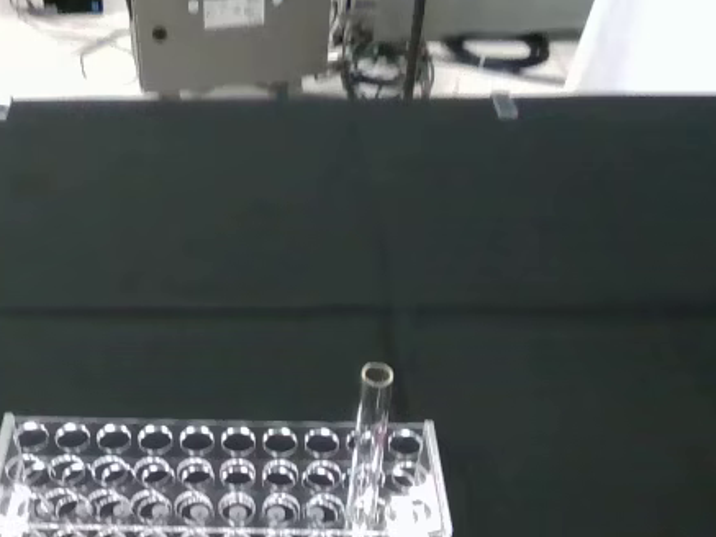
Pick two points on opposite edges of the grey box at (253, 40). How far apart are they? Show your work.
Physical size ≈ 40.4 cm
Edge pixels: (135, 40), (328, 40)
Size in pixels = 328 - 135 = 193 px
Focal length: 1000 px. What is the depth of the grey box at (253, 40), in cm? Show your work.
Depth = focal length × physical size / size in pixels = 1000 × 40.4 / 193 = 209.3 cm
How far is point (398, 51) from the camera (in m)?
2.393
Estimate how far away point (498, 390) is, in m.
0.700
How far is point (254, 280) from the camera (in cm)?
79.0
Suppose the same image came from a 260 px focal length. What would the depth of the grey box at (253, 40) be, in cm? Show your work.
Depth = focal length × physical size / size in pixels = 260 × 40.4 / 193 = 54.4 cm
